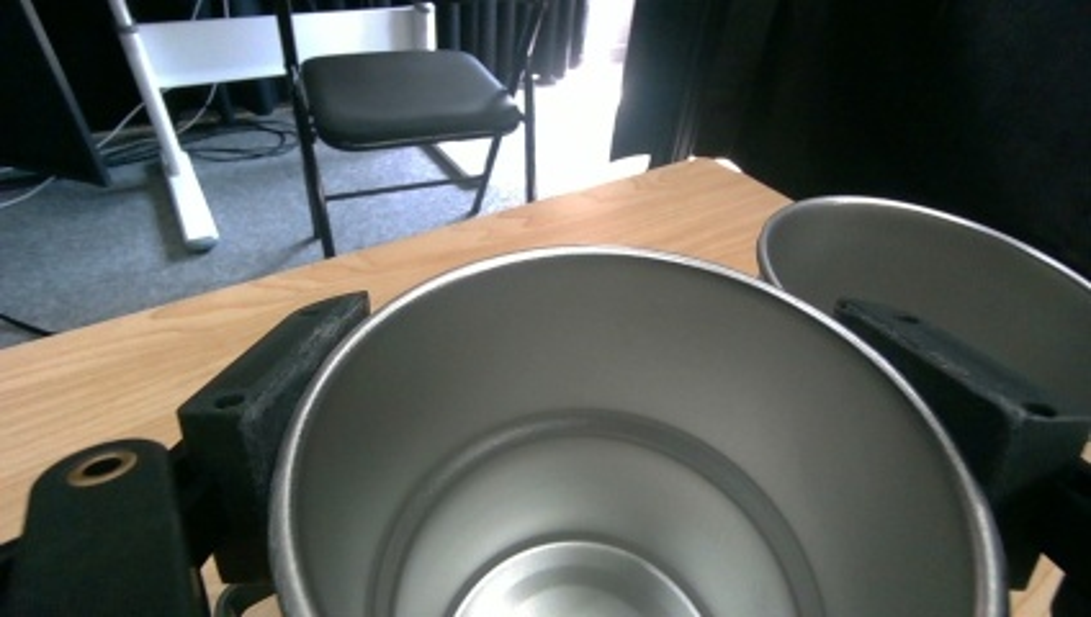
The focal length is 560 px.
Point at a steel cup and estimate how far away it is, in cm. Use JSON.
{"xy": [618, 451], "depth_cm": 9.4}
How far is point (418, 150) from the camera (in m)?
1.752
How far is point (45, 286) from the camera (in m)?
1.189
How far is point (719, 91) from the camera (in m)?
1.350
